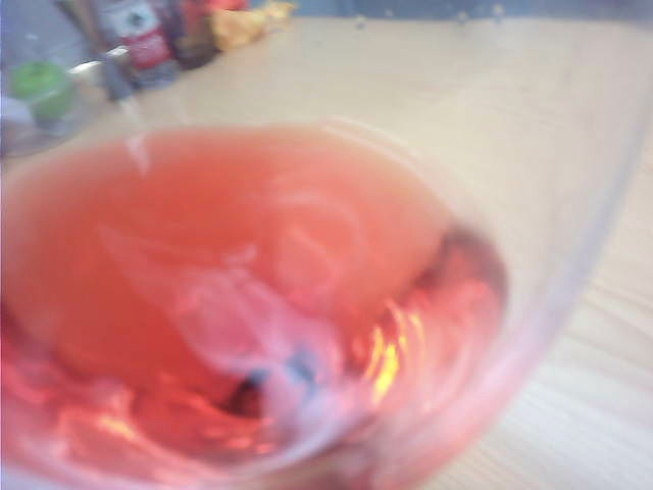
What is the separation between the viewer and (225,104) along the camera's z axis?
27.46 inches

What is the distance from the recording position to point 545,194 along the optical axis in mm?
312

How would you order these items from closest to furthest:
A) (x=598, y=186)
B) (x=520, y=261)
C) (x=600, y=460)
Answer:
(x=600, y=460)
(x=520, y=261)
(x=598, y=186)

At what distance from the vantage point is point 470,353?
8.49 inches

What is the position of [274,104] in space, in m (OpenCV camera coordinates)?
(-0.079, -0.192, 0.644)

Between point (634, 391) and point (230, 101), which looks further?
point (230, 101)

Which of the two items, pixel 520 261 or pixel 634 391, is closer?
pixel 634 391

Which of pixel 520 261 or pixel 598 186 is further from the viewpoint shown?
pixel 598 186

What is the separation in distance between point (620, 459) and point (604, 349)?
55mm

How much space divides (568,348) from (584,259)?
5.9 cm

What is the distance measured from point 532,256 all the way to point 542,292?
0.03 metres

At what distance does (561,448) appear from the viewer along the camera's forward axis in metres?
0.19

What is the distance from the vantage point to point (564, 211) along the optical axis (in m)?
0.29

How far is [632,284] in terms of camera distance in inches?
9.78

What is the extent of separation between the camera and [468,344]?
0.718 ft

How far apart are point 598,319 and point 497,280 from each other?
0.05 meters

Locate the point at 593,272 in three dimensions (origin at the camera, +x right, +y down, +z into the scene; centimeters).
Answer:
(14.6, 1.6, 26.1)

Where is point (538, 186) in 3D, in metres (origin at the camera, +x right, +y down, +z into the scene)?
(0.142, -0.039, 0.321)

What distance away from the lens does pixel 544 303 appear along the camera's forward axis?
235mm

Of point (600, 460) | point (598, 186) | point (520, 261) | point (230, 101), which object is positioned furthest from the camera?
point (230, 101)

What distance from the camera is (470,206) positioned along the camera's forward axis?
0.31 m

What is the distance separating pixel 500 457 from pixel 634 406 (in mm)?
62

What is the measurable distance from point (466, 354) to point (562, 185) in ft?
0.55
